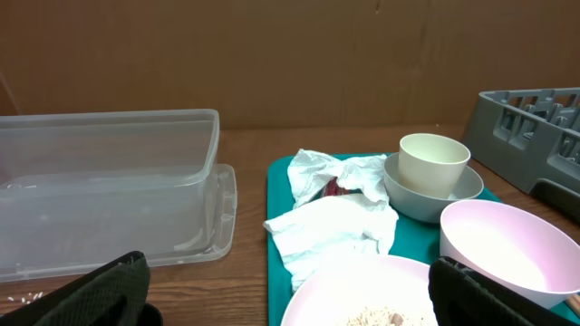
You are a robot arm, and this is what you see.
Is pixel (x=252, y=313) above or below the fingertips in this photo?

below

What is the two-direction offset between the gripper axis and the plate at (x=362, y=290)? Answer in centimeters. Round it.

right: 7, down: 15

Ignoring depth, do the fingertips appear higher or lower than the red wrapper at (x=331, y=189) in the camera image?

lower

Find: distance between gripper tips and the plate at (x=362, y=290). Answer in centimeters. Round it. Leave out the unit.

21

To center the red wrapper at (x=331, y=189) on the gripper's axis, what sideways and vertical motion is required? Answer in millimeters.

right: 54, down: 131

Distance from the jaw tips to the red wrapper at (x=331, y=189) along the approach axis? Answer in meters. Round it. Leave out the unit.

0.27

